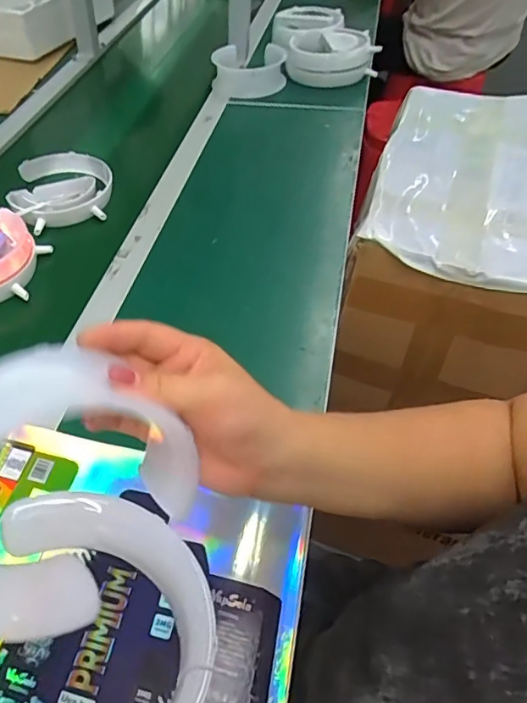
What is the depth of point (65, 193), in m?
0.800
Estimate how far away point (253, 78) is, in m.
1.013
